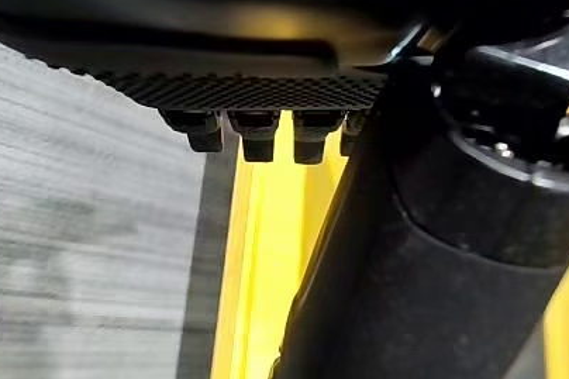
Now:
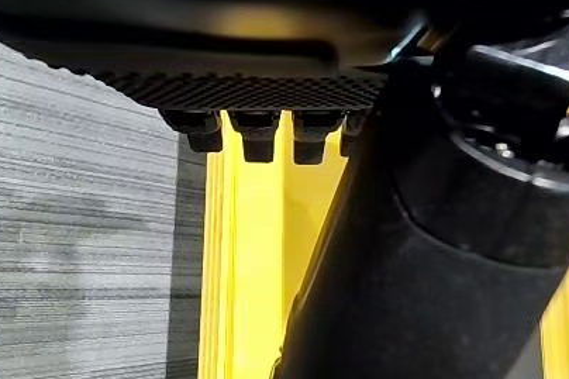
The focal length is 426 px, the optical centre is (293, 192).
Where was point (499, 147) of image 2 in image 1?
on the gripper
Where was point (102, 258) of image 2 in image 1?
[122, 287]
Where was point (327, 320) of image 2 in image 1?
on the gripper
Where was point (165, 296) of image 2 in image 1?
[178, 328]
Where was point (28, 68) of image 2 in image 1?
[71, 103]
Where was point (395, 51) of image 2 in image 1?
on the gripper
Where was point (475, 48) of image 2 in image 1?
on the gripper
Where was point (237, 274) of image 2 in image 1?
[253, 313]
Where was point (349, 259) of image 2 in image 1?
on the gripper
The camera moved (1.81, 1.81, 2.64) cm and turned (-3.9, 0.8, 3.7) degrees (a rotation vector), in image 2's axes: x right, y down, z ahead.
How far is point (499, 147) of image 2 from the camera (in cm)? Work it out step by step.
Match in image 1: it moves with the camera, so can't triangulate
Estimated depth ~ 5.7 cm
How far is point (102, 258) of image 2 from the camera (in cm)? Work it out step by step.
Match in image 1: (122, 287)
Lens distortion: small
With the camera's turn undone = (122, 287) rotated by (3.9, -0.8, -3.7) degrees = (123, 268)
Parallax in x = 123 - 102 = 21 px
Pixels from centre = 123 - 293 = -170 px
Depth = (focal length * move right - pixels from centre * move ahead) / parallax = (426 * 1.81 - (-170) * 2.64) / 21 = (771.06 - (-448.8)) / 21 = 1219.86 / 21 = 58.1 cm
